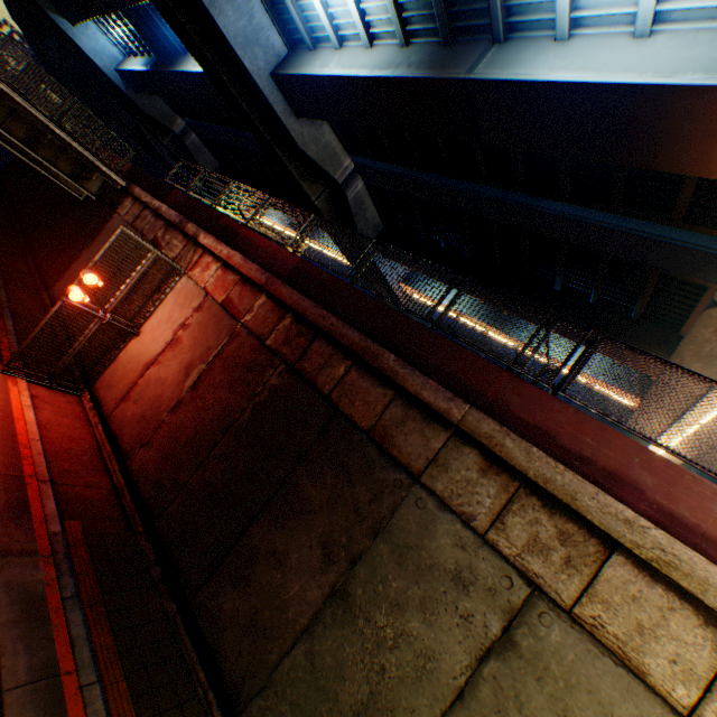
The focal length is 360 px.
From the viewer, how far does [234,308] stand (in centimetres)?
957

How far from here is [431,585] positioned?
5102 millimetres

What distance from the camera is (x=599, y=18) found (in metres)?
8.26

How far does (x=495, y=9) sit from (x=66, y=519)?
1524 centimetres

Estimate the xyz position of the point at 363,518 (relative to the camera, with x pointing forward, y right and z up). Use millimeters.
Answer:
(5895, 83, -2625)

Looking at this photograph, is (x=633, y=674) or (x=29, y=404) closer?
(x=633, y=674)

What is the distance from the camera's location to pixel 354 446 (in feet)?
21.2

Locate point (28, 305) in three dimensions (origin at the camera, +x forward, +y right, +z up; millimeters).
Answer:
(13961, -12848, 2072)

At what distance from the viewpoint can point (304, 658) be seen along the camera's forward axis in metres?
5.46

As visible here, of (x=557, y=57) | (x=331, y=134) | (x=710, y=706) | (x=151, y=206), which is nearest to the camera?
(x=710, y=706)

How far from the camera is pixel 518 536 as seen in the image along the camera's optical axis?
4836 mm

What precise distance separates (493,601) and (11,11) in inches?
3013

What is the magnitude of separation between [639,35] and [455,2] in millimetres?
5011

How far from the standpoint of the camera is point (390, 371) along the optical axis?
6527mm

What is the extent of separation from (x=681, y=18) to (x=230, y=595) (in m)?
14.4

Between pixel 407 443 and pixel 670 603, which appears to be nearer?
pixel 670 603

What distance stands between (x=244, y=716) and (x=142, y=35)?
3674cm

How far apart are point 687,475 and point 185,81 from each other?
30.8 metres

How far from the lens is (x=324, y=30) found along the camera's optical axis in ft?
46.1

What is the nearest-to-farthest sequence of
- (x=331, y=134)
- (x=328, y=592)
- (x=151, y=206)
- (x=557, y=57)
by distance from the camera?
(x=328, y=592) < (x=557, y=57) < (x=151, y=206) < (x=331, y=134)

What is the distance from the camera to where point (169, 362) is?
395 inches

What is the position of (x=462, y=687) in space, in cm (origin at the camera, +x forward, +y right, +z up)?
(453, 131, -416)

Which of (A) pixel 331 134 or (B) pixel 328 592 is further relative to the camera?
(A) pixel 331 134
